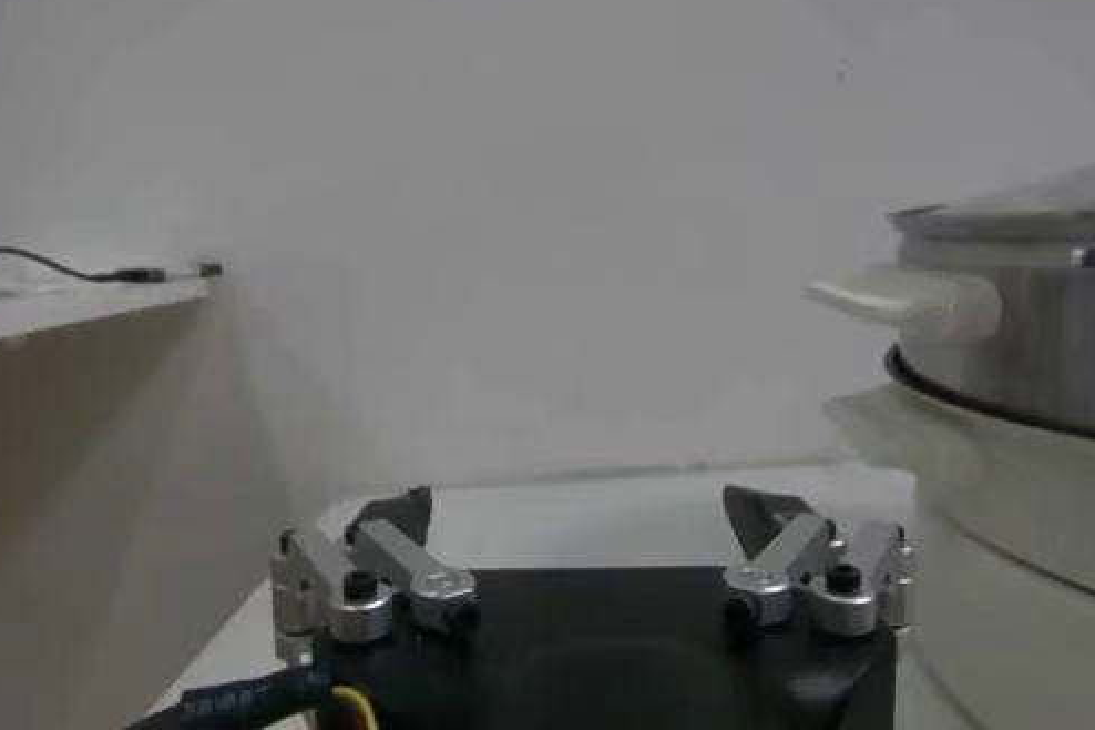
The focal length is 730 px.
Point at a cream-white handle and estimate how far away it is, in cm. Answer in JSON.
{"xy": [929, 302], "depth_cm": 26.9}
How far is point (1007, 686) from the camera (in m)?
0.29
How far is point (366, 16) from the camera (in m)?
0.61
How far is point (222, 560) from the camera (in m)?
0.70
